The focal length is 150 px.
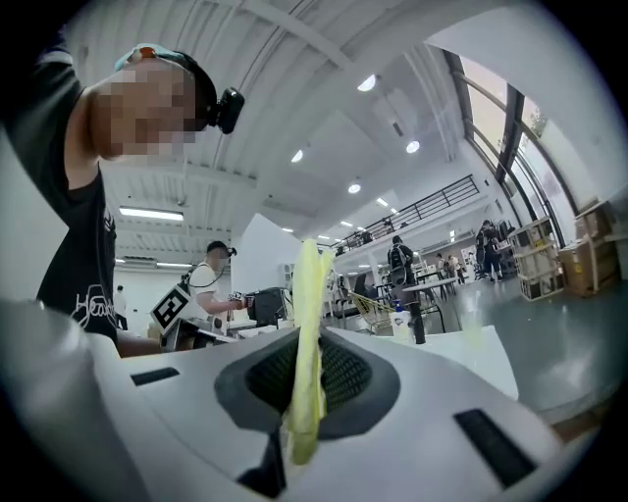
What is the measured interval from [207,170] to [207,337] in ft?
7.669

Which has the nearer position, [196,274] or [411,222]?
[196,274]

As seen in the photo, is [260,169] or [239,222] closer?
[260,169]

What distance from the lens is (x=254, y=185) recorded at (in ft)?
6.771

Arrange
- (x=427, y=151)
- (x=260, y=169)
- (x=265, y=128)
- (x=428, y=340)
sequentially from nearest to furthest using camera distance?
(x=428, y=340), (x=265, y=128), (x=260, y=169), (x=427, y=151)

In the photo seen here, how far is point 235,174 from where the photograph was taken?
1.873 metres

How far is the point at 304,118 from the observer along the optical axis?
121.4cm

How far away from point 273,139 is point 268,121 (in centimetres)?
25.3

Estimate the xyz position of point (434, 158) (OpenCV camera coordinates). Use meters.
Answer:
(4.442, -3.541, 3.989)

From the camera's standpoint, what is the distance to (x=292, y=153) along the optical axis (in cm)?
159.3

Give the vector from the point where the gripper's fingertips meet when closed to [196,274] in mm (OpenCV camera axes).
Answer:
(-911, 103, 878)

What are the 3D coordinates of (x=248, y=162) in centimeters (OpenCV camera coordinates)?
(-89.2, -126.9, 175.5)

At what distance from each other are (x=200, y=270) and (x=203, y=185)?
173.4cm

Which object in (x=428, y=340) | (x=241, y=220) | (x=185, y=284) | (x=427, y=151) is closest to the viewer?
(x=428, y=340)

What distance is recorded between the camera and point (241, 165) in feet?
5.804

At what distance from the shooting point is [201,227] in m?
3.023

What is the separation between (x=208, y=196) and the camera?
217.2cm

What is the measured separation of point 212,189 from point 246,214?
76.3 cm

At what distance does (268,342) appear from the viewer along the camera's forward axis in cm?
7.8

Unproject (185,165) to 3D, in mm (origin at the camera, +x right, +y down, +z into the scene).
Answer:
(-1667, -1166, 1402)

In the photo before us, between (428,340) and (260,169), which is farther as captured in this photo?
(260,169)

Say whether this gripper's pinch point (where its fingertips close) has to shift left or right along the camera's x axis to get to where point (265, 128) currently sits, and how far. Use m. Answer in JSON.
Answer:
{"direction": "left", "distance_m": 0.543}

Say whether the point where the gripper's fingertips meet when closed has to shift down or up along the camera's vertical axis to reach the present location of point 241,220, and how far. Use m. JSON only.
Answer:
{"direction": "up", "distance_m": 0.750}

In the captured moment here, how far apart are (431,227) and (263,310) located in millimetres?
5757

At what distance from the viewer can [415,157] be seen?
4126 mm

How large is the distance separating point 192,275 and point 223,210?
2.118 metres

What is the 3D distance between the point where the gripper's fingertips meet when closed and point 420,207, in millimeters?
6297
